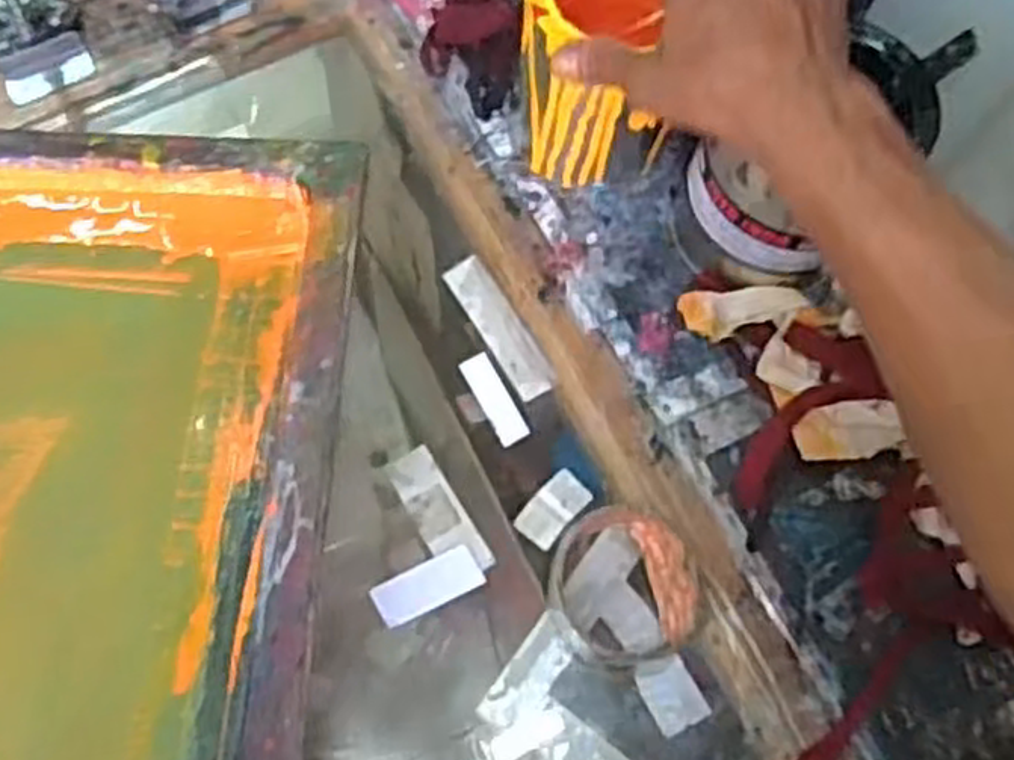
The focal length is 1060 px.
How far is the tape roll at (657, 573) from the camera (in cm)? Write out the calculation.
Endpoints: (621, 505), (621, 670)
Real size: about 9.3 cm
Size in pixels = 670 - 505 = 165 px
Distance from the camera = focal length * real size / size in pixels = 1060 * 9.3 / 165 = 59.7 cm
